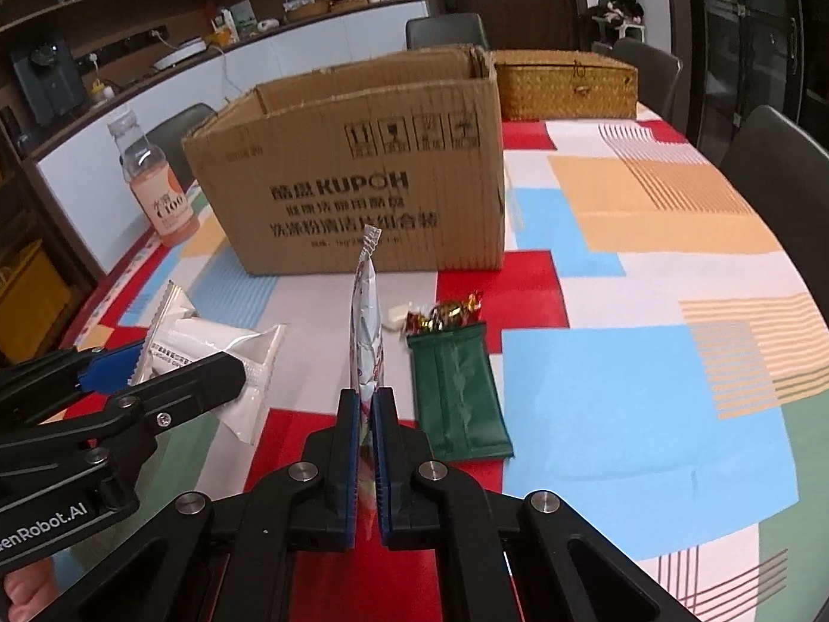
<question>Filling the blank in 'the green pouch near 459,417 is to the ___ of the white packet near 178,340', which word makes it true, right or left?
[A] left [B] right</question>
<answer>[B]</answer>
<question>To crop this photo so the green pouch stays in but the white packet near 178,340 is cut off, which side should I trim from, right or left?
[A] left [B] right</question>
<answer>[A]</answer>
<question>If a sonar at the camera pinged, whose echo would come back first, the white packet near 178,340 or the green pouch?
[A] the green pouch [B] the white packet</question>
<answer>[B]</answer>
